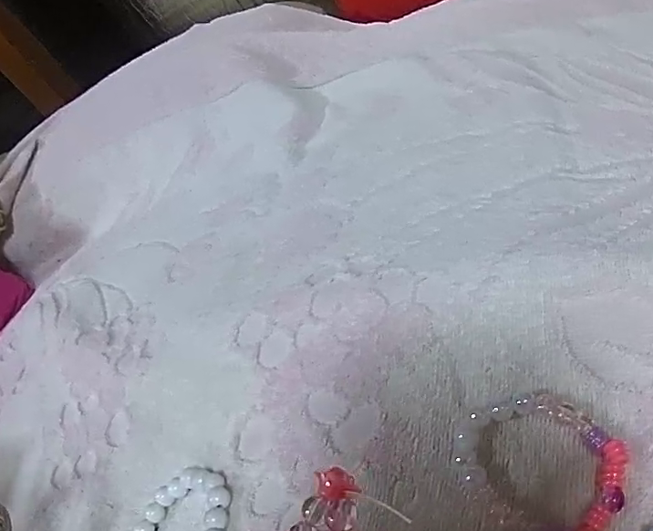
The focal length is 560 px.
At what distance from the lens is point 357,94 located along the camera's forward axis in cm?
41.5

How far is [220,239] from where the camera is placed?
0.353 metres

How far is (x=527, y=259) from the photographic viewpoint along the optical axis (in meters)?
0.206

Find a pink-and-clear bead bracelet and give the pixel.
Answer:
(553, 477)

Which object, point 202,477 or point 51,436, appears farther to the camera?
point 51,436

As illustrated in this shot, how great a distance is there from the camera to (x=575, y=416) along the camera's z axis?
15.4 cm

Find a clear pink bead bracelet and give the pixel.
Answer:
[325,514]

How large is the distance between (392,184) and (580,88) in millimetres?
123

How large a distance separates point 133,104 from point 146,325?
344 millimetres

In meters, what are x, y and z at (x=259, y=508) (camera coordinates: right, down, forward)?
(-0.025, 0.090, 0.193)

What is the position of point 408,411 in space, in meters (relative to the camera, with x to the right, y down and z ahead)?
(0.028, 0.050, 0.188)

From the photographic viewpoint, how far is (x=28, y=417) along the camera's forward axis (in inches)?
13.11

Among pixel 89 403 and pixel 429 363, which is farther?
pixel 89 403

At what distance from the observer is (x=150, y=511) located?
0.223 meters

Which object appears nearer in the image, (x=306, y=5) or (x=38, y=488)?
(x=38, y=488)

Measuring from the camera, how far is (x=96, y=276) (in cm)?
43.7

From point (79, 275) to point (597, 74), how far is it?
0.420m

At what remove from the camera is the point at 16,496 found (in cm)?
28.0

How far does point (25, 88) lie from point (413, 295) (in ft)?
2.919
